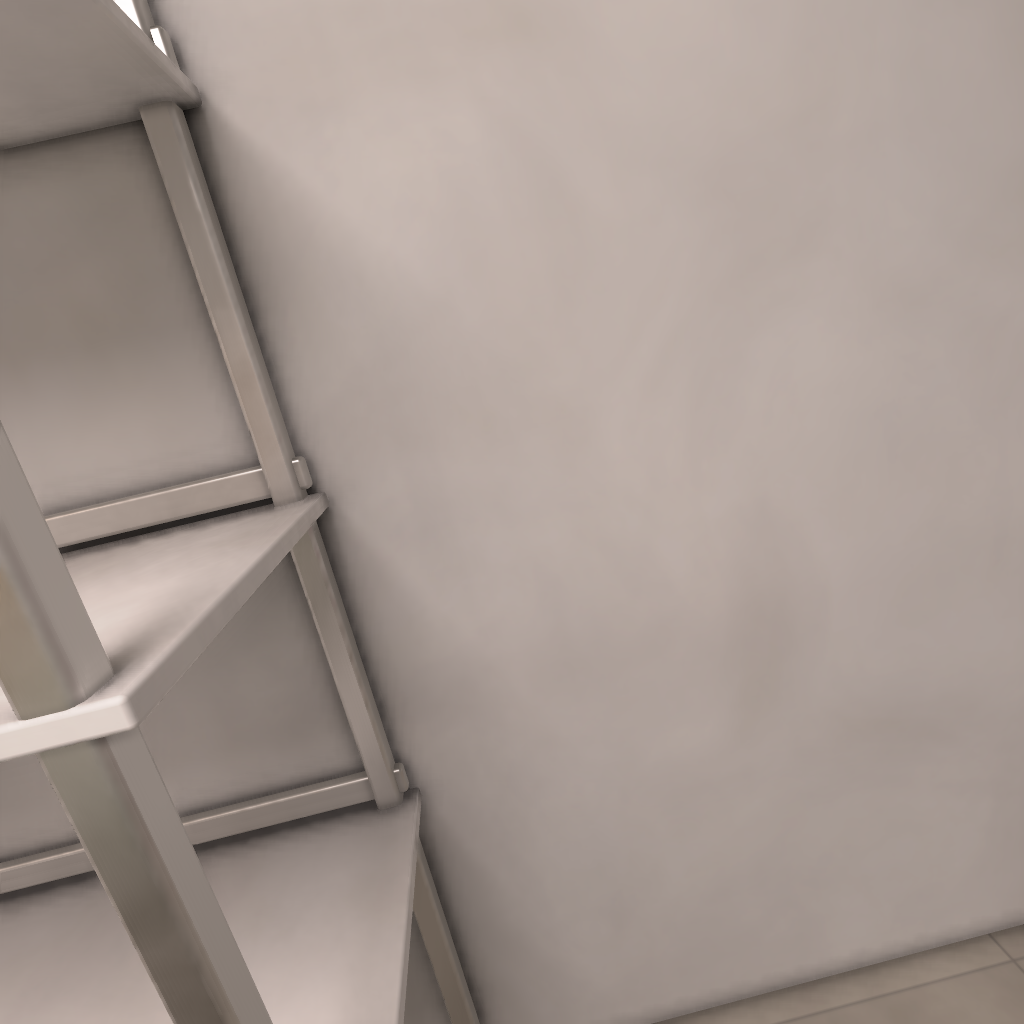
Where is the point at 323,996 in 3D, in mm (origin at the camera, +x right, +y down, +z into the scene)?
(-188, 484, 600)

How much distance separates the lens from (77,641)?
1.000 feet

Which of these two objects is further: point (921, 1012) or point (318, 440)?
point (921, 1012)

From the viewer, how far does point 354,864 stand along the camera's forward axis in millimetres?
755

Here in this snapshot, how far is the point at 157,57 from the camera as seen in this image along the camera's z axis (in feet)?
1.775

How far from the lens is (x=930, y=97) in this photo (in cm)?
69.7

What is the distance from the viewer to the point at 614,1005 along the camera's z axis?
1.007 m

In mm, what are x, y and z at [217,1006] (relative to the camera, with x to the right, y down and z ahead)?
(-173, 290, 352)

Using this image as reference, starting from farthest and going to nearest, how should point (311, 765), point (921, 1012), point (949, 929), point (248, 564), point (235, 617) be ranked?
point (949, 929) → point (921, 1012) → point (311, 765) → point (235, 617) → point (248, 564)

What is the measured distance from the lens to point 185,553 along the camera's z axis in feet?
1.909

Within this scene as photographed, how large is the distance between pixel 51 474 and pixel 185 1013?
2.010 feet

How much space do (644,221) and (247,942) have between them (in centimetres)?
94.5

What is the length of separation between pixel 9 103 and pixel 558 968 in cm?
131.0

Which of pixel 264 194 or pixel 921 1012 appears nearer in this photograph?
pixel 264 194

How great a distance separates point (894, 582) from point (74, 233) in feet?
3.657

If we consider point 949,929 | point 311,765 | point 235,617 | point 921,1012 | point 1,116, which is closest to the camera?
point 1,116

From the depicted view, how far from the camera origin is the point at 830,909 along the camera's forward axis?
3.267 ft

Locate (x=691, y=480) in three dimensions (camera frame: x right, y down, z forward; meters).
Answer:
(0.235, -0.041, 0.788)

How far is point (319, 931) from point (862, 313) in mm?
976

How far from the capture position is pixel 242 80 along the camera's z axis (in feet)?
2.079

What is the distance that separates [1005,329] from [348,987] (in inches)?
42.74

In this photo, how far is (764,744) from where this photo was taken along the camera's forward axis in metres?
0.902

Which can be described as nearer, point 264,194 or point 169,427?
point 264,194
